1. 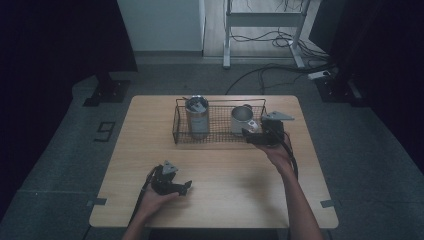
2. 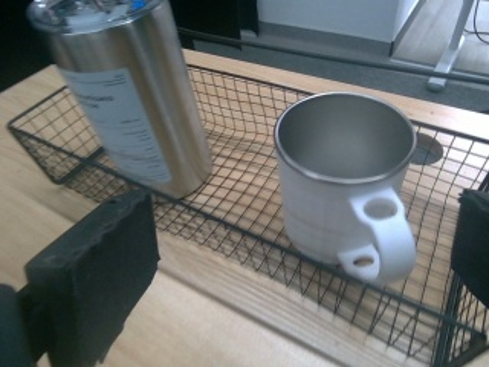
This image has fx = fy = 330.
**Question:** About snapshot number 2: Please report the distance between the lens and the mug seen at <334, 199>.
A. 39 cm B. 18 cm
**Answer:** B

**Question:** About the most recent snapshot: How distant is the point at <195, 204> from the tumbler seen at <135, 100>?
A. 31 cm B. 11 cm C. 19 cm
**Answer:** B

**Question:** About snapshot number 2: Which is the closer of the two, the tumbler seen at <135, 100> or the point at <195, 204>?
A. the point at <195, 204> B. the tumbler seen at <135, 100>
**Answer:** B

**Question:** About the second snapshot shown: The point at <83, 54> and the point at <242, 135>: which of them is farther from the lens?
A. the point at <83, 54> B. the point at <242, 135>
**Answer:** B

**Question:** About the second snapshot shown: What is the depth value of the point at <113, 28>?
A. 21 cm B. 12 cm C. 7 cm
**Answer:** A

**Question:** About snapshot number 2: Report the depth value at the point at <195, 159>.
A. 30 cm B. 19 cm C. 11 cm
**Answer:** A

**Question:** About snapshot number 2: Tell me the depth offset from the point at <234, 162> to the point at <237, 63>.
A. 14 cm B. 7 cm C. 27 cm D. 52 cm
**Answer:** A

